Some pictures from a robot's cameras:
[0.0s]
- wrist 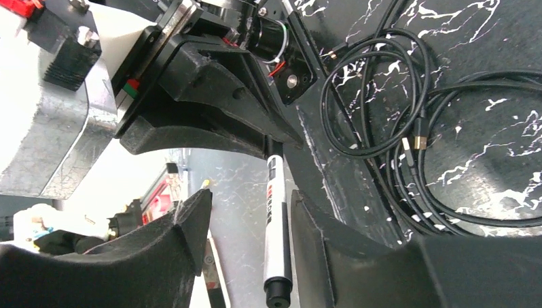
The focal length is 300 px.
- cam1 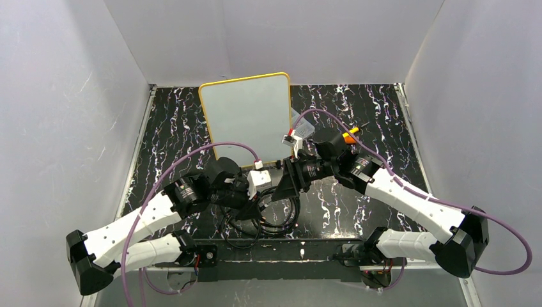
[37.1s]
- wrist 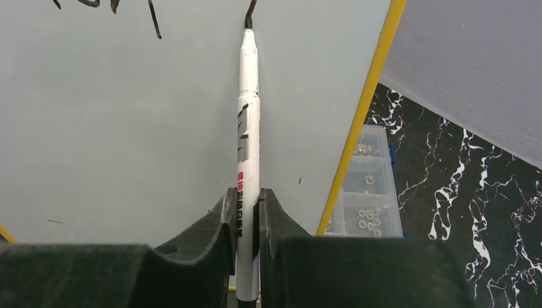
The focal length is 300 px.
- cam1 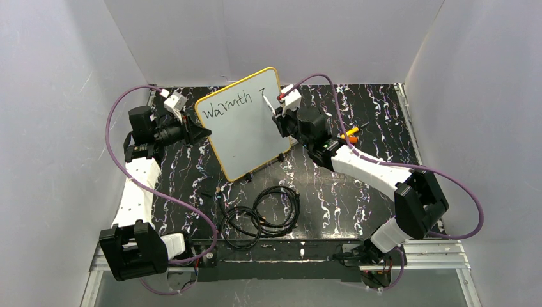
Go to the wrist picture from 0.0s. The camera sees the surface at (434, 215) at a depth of 28.9 cm.
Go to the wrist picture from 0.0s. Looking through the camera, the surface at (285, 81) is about 46.0 cm away.
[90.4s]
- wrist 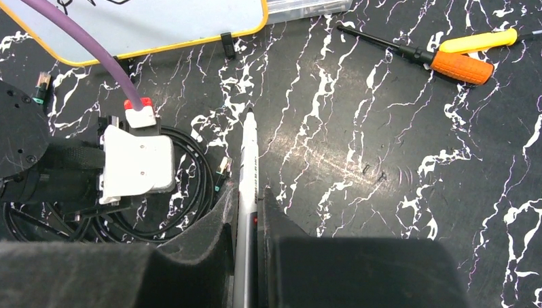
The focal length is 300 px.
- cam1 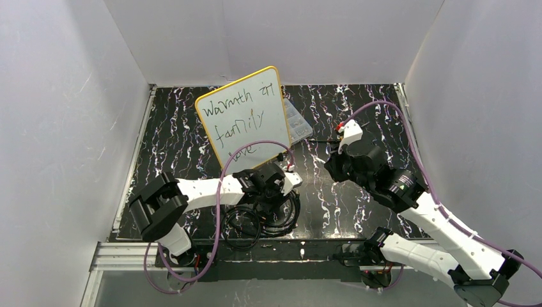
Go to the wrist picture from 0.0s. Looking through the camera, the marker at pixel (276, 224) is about 13.1 cm away.
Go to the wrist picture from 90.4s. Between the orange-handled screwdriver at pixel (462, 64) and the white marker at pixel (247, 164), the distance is 31.5 cm.
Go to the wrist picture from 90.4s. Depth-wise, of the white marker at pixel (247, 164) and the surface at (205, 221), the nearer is the surface at (205, 221).
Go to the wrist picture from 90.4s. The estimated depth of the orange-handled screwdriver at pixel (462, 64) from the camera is 34.2 cm.
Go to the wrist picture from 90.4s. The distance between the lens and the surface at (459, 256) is 33.8 cm.
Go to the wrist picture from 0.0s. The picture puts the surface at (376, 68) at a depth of 35.0 cm.
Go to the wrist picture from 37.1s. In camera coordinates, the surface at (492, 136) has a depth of 45.4 cm.
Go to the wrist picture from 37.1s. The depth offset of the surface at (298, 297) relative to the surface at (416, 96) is -45.5 cm.
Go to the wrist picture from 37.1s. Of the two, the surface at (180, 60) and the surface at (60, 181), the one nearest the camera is the surface at (180, 60).
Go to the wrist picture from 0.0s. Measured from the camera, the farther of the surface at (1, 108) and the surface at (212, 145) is the surface at (212, 145).
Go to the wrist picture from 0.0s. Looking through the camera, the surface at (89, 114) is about 8.1 cm away.
